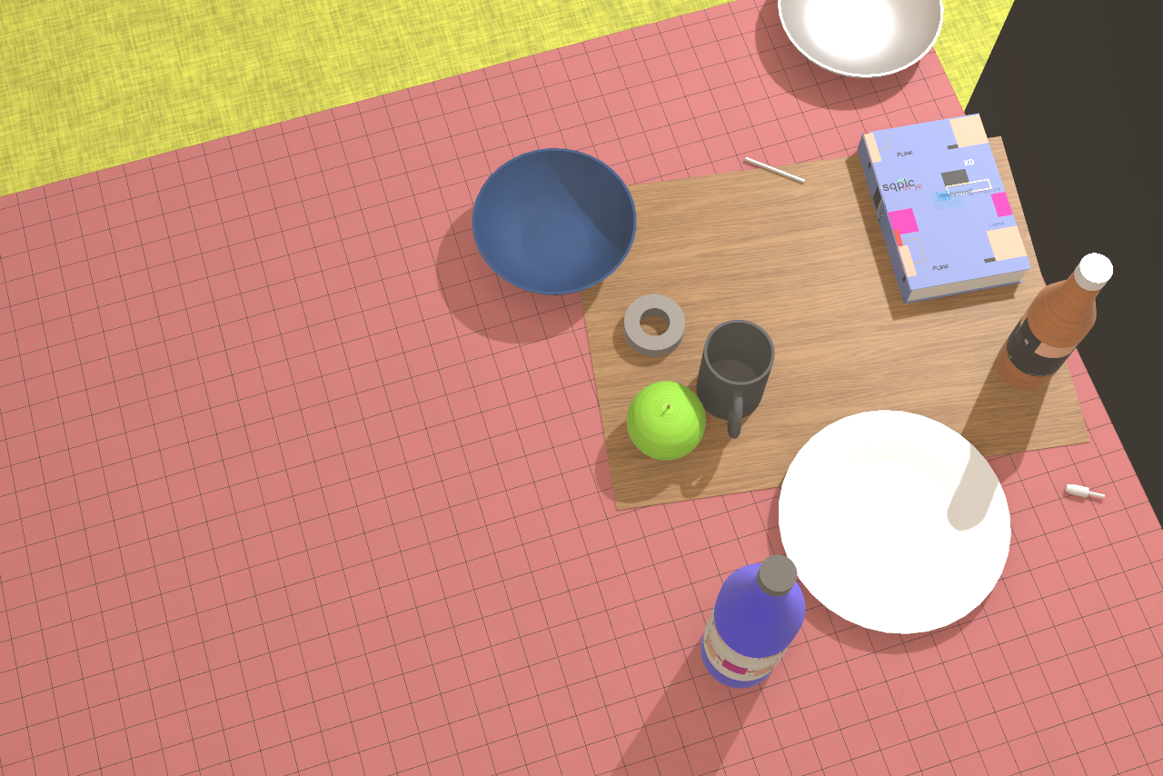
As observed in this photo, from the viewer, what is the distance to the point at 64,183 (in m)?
1.646

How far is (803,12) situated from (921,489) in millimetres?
581

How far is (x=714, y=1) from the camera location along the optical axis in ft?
8.088

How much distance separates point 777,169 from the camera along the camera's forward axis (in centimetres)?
164.9

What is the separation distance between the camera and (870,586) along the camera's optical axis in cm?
147.7

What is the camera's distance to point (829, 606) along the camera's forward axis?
1.457 metres

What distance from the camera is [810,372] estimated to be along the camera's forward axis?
5.137 feet

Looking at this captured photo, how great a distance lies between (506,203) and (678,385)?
292mm

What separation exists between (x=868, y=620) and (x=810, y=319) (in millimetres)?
330

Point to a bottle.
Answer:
[753, 622]

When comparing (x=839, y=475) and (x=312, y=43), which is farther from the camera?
(x=312, y=43)

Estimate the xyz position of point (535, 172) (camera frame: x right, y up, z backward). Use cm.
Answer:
(-5.0, 23.4, -161.7)

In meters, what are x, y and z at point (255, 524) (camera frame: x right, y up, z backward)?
(-0.329, -0.138, -1.505)

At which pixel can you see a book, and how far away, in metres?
(942,208), 1.598 metres

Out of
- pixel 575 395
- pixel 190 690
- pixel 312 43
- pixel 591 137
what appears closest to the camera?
pixel 190 690

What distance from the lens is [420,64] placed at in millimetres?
2419

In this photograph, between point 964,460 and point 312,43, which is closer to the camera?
point 964,460

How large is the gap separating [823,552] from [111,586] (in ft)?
2.327

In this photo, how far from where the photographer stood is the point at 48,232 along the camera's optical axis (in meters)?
1.624
